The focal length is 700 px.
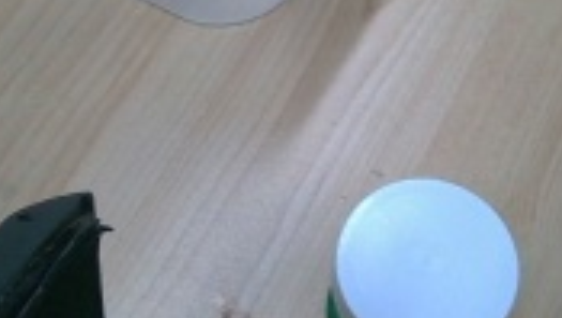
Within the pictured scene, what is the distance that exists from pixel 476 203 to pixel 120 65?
132mm

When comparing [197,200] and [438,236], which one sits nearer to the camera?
[438,236]

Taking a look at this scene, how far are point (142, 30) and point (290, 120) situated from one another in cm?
6.1

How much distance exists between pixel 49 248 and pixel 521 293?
157 millimetres

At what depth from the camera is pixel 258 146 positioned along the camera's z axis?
0.732 feet

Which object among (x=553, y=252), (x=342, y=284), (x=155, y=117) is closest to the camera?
(x=342, y=284)

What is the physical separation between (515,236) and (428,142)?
39 millimetres

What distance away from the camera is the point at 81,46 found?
23.9 cm

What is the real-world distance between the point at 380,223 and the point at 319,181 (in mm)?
62

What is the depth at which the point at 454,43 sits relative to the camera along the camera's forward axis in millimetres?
237

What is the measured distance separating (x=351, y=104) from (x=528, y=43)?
0.210 ft

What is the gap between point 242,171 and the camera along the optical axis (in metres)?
0.220

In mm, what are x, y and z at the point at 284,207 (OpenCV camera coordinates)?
(1, 15, 214)

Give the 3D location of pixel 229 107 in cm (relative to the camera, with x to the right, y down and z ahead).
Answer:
(-1.7, -1.6, 22.9)

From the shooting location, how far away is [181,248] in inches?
8.25

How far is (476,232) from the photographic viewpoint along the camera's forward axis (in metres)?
0.155

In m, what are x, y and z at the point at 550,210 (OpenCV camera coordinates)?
(0.082, 0.016, 0.213)

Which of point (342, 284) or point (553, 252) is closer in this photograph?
point (342, 284)

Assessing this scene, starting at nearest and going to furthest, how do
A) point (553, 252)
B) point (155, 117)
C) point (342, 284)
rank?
point (342, 284)
point (553, 252)
point (155, 117)

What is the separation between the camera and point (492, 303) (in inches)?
5.86

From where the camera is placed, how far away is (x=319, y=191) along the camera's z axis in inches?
8.52

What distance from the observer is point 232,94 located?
23.1 centimetres

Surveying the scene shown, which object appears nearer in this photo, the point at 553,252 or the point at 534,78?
the point at 553,252
